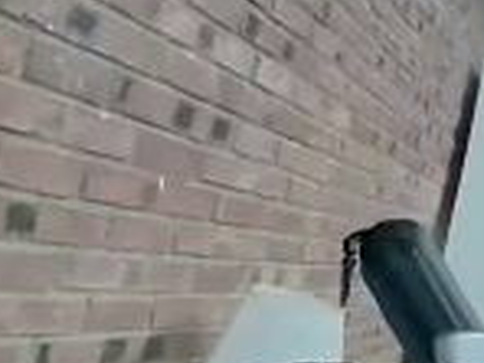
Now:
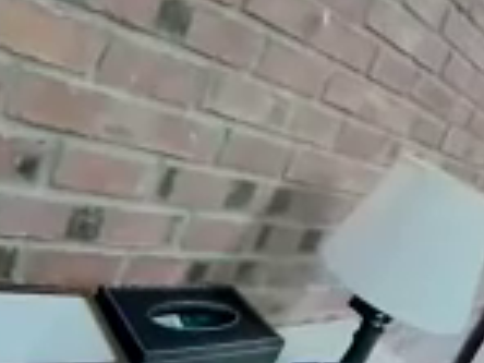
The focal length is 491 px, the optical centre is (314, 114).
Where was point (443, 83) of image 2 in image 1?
[289, 205]
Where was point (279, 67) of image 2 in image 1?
[126, 235]
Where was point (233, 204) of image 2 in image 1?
[108, 361]
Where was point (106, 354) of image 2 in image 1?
out of view
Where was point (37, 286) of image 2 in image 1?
out of view
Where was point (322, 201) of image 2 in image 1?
[193, 338]
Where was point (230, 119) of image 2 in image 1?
[90, 291]
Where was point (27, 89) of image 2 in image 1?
out of view
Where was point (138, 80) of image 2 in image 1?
out of view
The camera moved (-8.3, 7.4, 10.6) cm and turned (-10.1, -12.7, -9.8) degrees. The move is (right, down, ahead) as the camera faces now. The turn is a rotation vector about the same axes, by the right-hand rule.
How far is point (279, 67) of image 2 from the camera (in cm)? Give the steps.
Match in image 1: (126, 235)
Lens distortion: too large to triangulate
Estimated depth ≈ 59.9 cm
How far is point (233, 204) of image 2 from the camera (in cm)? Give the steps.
Match in image 1: (108, 361)
Lens distortion: too large to triangulate
Estimated depth ≈ 63.0 cm
